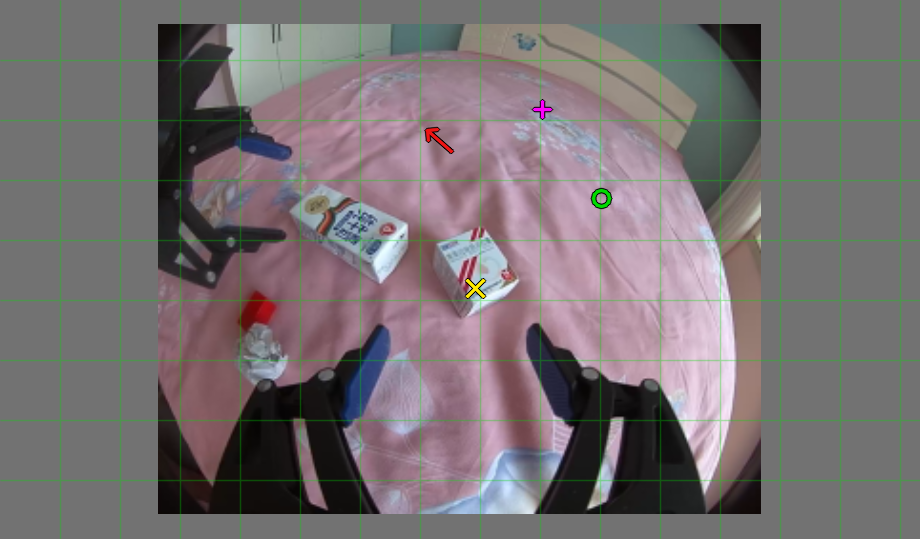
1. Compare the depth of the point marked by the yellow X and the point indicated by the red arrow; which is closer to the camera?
the point marked by the yellow X
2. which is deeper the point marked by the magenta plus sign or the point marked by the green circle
the point marked by the magenta plus sign
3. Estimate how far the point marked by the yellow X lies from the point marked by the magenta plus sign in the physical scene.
roughly 653 millimeters
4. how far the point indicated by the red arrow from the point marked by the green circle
roughly 313 millimeters
